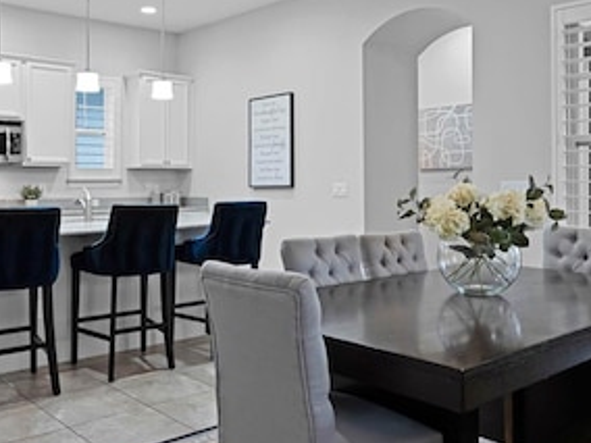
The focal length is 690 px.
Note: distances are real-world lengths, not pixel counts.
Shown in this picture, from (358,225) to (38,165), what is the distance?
3.21 meters

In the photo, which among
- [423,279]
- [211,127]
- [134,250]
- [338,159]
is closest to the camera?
[423,279]

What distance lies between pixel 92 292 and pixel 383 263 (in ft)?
6.80

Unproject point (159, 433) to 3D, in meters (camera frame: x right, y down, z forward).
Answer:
(-0.65, 0.99, 3.25)

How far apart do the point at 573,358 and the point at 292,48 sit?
4.82 m

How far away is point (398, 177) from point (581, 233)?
268 centimetres

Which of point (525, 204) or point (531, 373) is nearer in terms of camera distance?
point (531, 373)

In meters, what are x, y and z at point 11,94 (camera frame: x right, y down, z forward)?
(-2.70, -1.20, 6.26)

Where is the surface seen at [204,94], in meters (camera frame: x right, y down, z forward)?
(-1.01, -1.41, 7.48)

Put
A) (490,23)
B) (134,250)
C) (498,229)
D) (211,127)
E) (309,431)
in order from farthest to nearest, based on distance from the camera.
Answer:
(211,127) > (490,23) > (134,250) > (498,229) > (309,431)

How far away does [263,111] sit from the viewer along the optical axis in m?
6.74

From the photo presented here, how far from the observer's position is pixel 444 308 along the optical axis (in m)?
2.46

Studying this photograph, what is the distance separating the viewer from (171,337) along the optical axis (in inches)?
170

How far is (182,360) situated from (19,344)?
1016 mm

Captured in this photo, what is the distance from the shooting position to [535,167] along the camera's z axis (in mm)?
4771

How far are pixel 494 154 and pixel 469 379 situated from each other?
352 cm

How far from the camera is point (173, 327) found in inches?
181

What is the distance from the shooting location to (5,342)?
407 centimetres

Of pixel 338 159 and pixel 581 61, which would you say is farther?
pixel 338 159

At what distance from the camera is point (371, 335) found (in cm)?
202

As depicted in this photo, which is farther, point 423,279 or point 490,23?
point 490,23

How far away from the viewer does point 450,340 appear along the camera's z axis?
6.53 feet

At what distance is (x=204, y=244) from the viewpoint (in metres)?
4.33
